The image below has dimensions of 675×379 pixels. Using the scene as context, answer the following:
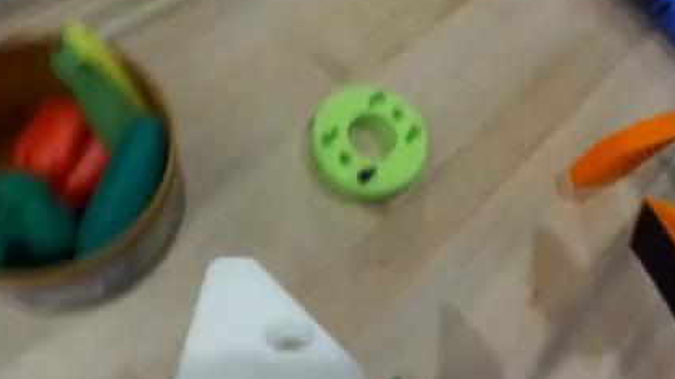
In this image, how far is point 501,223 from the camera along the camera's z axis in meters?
0.45

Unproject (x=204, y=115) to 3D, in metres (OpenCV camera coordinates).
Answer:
(-0.099, -0.056, 0.446)

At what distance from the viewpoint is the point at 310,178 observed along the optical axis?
43.9 cm

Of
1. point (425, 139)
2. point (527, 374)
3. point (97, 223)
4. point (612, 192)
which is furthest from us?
point (612, 192)

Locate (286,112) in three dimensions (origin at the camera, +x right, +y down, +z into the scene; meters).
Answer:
(-0.039, -0.060, 0.458)

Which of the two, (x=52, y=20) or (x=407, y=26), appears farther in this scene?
(x=407, y=26)

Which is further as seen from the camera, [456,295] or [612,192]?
[612,192]

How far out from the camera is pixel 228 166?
1.421ft

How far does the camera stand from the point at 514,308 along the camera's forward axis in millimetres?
423

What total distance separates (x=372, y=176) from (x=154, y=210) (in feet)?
0.57

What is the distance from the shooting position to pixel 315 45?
487 mm

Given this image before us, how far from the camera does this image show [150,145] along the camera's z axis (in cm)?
32.2

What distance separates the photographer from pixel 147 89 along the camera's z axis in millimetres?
342

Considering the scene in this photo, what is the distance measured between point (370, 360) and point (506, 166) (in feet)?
0.63

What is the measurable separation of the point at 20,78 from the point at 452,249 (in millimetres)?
304

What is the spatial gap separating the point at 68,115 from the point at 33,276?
11.2 centimetres

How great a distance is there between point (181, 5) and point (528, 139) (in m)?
0.30

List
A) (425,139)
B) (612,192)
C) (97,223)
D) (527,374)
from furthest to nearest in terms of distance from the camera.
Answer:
(612,192)
(425,139)
(527,374)
(97,223)

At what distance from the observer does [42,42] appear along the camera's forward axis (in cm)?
33.6

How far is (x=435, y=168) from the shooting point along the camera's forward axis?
46.0 centimetres

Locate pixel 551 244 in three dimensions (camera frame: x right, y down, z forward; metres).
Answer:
(0.166, 0.043, 0.449)

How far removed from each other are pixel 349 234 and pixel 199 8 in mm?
222
